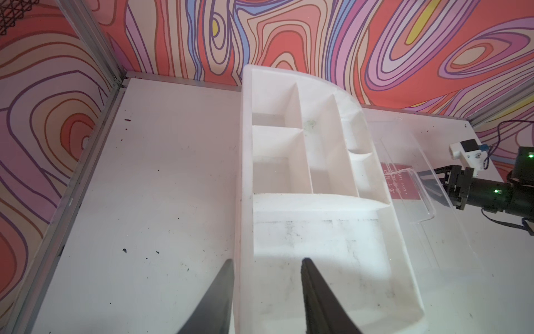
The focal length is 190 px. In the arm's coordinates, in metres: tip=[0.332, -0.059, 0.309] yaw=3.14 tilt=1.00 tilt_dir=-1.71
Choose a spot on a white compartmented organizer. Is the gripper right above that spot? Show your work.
White compartmented organizer: at (316, 210)
Going straight down, the gripper lands at: (235, 275)
Gap right in the picture ~ 0.071 m
Gap up in the picture ~ 0.055 m
Picture right, in the arm's axes = (cos(yaw), sin(yaw)) = (cos(3.14), sin(3.14)) = (-1.000, 0.002)
Picture up, in the arm's axes = (-sin(yaw), cos(yaw)) = (-0.002, -1.000)
Move = gap right * picture right + gap up * picture up = 0.071 * (-1.000, 0.002) + 0.055 * (-0.002, -1.000) = (-0.071, -0.055) m
Target = tip + move = (0.332, -0.059) + (-0.071, -0.055) = (0.261, -0.114) m
Length of the move = sqrt((-0.071)**2 + (-0.055)**2) = 0.090 m
Lined up (within 0.02 m)? 0.090 >= 0.02, so no
